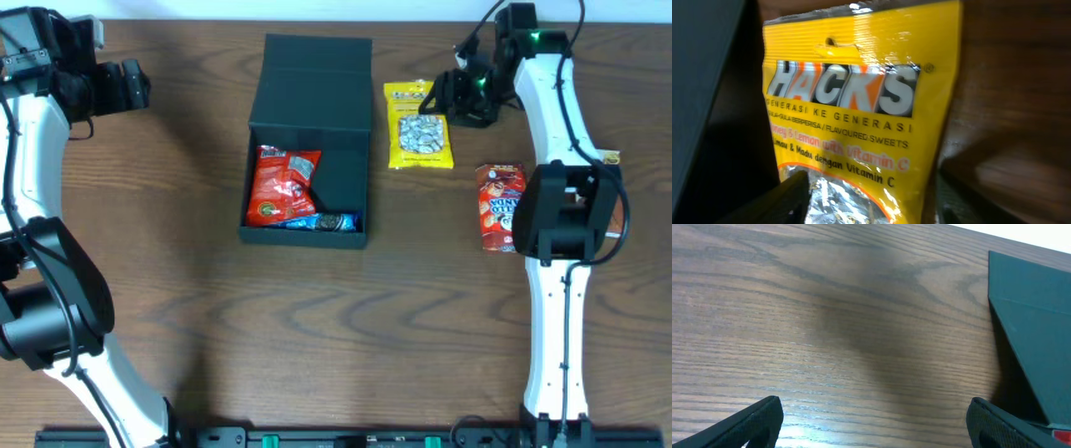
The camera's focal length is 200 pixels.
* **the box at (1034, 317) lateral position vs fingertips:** Right by 9.6 inches
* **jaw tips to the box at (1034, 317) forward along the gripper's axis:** 8.5 inches
